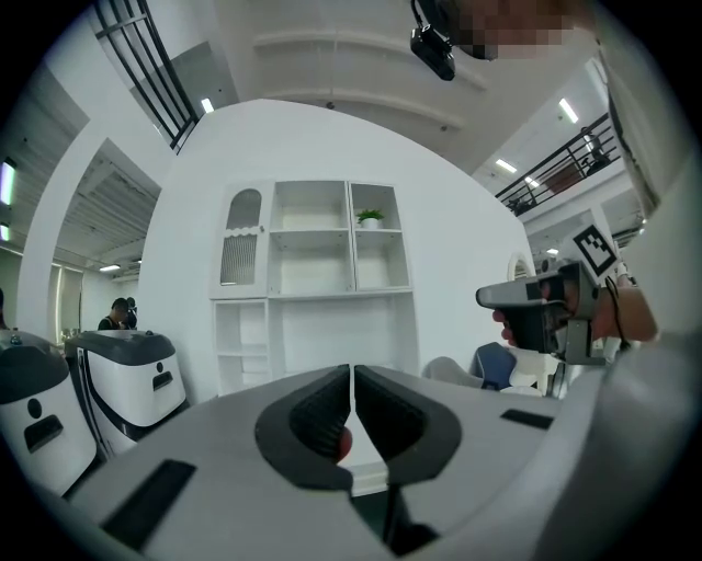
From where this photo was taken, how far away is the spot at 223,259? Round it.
Estimated at 0.70 m.
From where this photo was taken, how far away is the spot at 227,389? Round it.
Estimated at 0.64 m.
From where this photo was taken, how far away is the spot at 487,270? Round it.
Estimated at 1.23 m.
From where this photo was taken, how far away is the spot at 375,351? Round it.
Estimated at 0.98 m.
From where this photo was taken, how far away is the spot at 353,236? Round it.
Estimated at 0.81 m.
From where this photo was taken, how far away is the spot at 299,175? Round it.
Estimated at 1.11 m.
